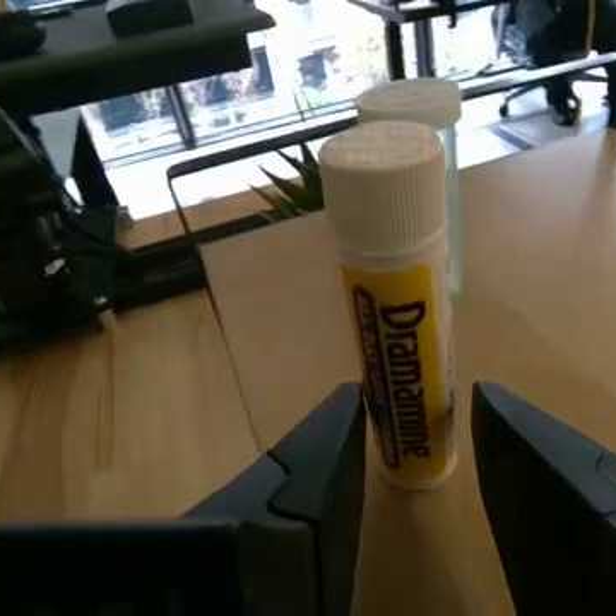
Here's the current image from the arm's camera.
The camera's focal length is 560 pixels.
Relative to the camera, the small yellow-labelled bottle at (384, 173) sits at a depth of 72 mm.
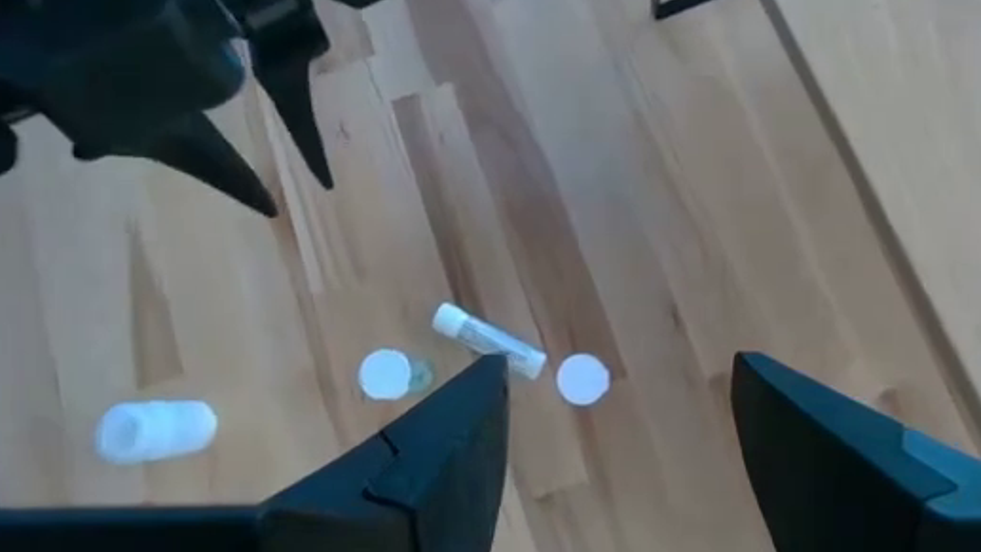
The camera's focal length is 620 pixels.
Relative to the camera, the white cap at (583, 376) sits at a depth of 323 mm.
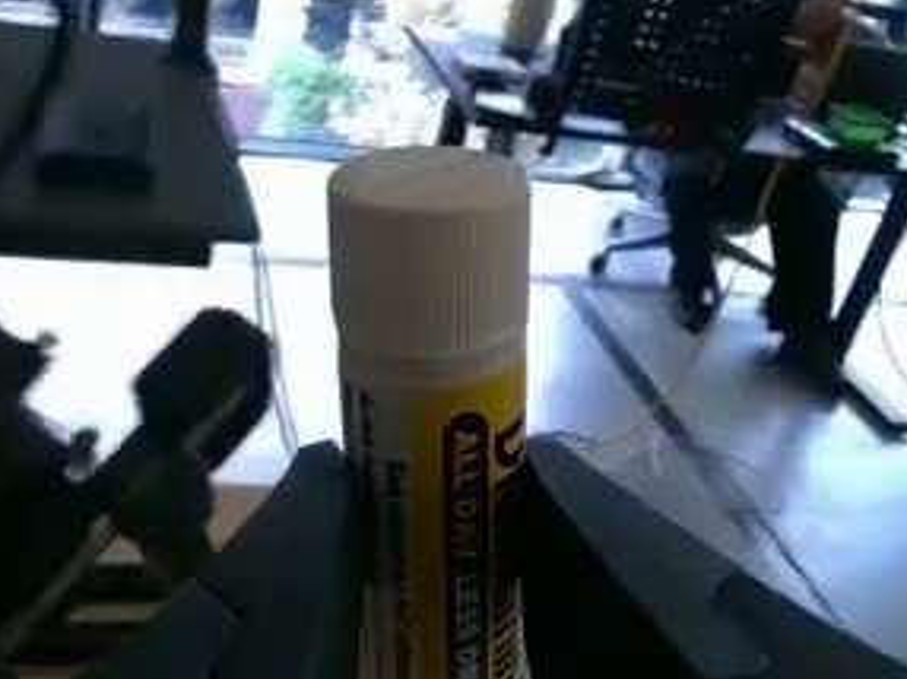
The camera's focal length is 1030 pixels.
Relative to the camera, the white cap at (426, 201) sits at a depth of 87 mm.
